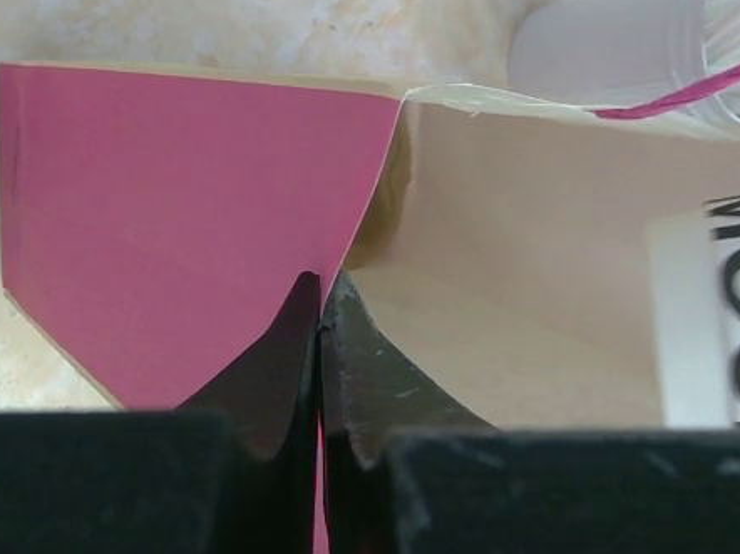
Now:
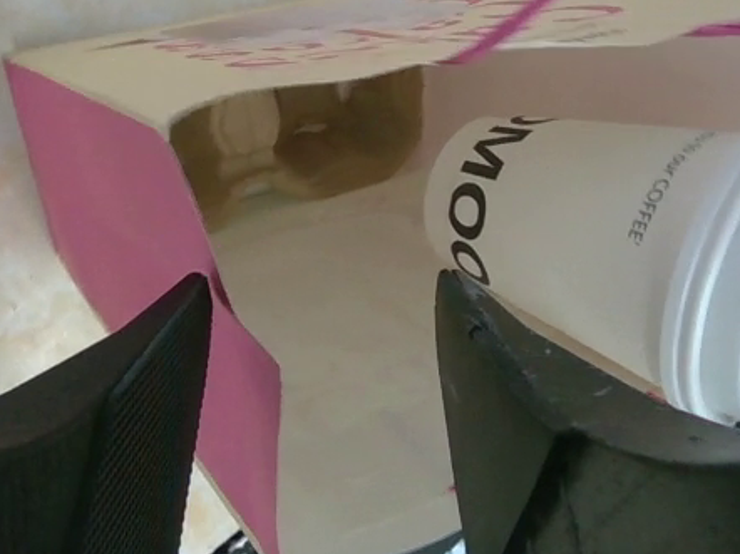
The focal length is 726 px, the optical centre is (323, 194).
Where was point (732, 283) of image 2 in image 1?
hidden
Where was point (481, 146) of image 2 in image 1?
moved
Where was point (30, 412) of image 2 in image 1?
on the gripper
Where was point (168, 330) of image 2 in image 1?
on the gripper
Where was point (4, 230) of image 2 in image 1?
out of view
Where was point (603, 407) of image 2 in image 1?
on the gripper
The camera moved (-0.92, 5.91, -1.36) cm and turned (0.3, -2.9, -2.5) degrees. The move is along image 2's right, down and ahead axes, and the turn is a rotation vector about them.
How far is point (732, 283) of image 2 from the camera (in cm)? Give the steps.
Same point in image 1: hidden, so can't triangulate
Depth by eye ~ 17.4 cm
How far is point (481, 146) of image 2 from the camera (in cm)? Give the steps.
Same point in image 1: it moved, so can't triangulate
Depth by eye ~ 24.9 cm
